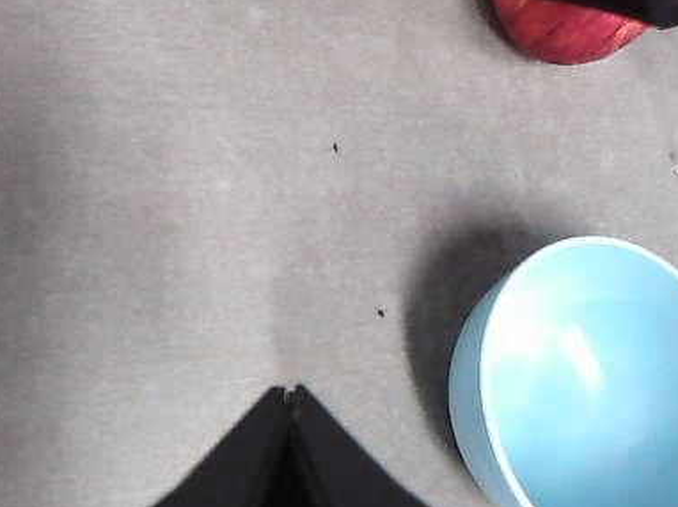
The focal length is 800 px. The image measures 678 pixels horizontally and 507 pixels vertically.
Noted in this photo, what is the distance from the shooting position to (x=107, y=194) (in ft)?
0.96

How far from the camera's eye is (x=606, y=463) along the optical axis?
34.0cm

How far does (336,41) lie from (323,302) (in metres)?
0.12

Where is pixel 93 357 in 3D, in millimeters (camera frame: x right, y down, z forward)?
(-85, 36, 275)

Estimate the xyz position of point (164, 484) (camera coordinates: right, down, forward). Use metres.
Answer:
(-0.060, 0.079, 0.274)

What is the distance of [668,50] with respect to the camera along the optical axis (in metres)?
0.45

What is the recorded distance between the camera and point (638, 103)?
425mm

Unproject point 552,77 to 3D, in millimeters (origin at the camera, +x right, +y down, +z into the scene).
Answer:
(105, -87, 405)

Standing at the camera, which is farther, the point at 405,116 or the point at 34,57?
the point at 405,116

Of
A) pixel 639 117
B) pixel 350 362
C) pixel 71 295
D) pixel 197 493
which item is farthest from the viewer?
pixel 639 117

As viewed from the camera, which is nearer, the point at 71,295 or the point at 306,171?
the point at 71,295

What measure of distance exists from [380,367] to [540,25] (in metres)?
0.17

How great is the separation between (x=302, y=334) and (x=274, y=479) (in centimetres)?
20.8

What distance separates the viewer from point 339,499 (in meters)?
0.09

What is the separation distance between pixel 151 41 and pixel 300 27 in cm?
6.8

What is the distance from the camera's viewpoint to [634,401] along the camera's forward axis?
0.35m

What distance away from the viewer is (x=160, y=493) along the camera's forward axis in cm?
27.2

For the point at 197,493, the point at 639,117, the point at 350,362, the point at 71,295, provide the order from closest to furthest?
1. the point at 197,493
2. the point at 71,295
3. the point at 350,362
4. the point at 639,117

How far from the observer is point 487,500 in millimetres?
329

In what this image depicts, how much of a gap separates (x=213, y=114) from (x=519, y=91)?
15.6 cm

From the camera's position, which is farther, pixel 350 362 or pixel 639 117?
pixel 639 117

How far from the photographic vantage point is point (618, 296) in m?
0.33

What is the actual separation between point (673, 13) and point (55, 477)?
27.5cm
